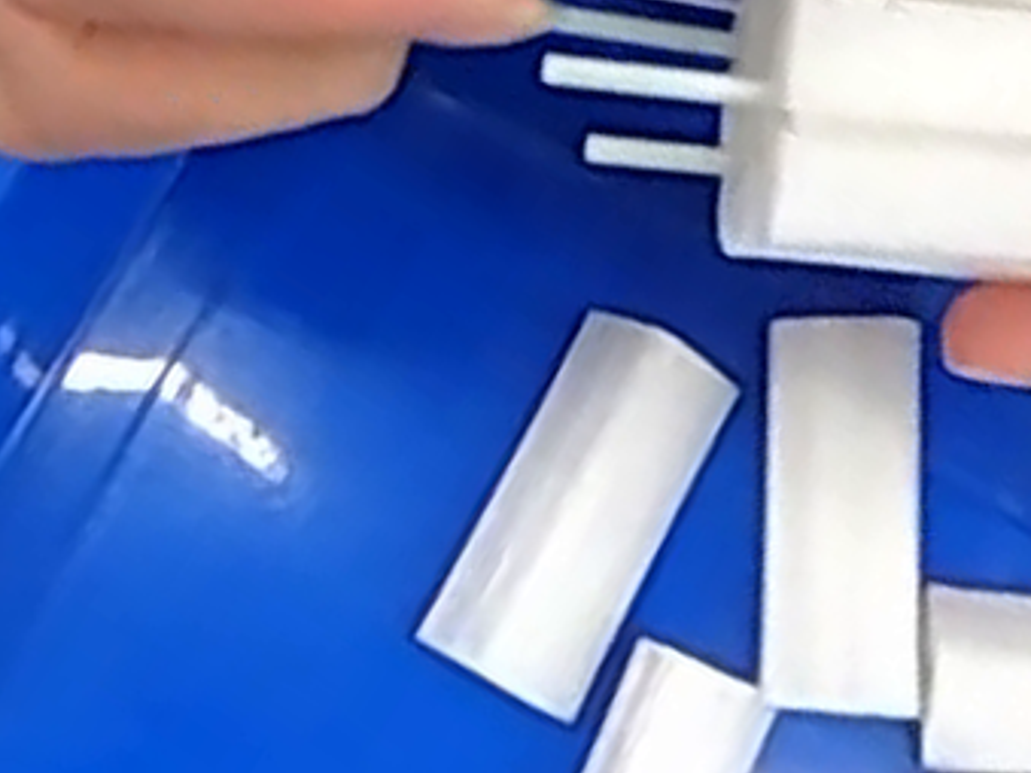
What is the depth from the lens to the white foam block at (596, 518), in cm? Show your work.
Edge pixels: (667, 332), (491, 688)
Physical size parallel to the image plane ≈ 4.8 cm
Size in the image = sqrt((667 - 491)^2 + (688 - 332)^2) = 397 px
Focal length ≈ 2100 px
Distance from the camera = focal length * physical size / size in the image = 2100 * 4.8 / 397 = 25.4 cm
